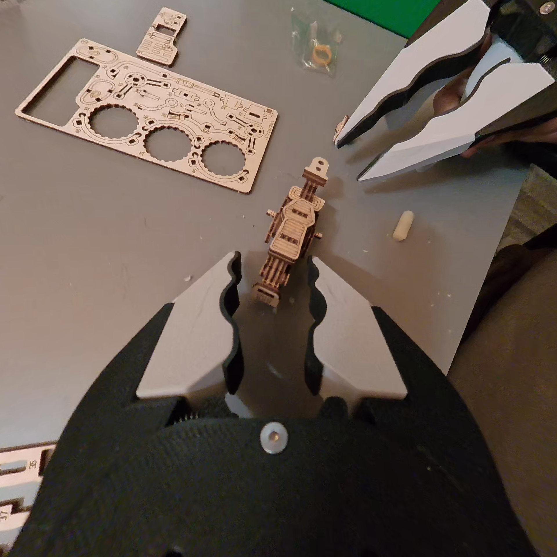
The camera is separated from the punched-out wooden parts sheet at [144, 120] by 0.18 metres.
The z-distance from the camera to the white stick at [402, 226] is 0.19 metres.
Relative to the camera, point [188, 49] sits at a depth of 0.21 metres.
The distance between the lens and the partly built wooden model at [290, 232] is 0.12 metres.
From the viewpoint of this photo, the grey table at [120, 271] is 0.15 metres away.
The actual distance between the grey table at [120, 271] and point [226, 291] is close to 0.09 metres.
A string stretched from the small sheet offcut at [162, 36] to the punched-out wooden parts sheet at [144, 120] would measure 0.10 metres.
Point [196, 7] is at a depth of 0.23 metres.
